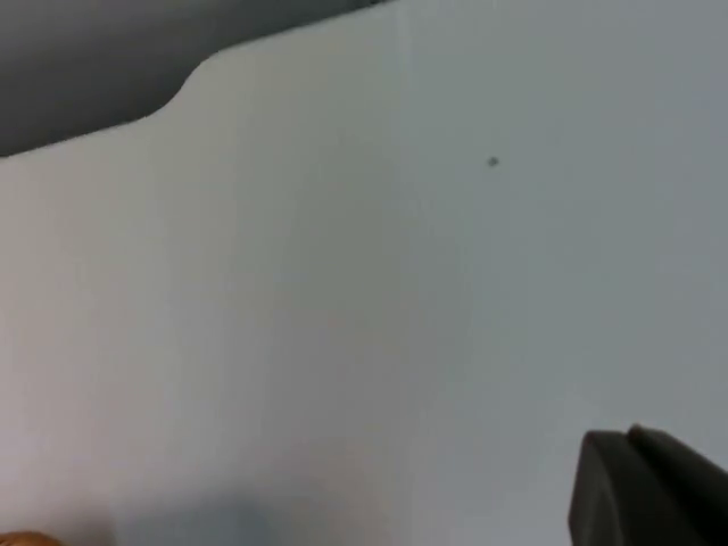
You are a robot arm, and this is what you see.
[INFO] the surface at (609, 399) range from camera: 402 millimetres.
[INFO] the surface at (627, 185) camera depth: 417 millimetres.
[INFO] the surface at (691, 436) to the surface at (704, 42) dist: 234 millimetres.
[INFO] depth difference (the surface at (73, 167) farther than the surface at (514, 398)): 63 millimetres.
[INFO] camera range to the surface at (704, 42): 421 millimetres.
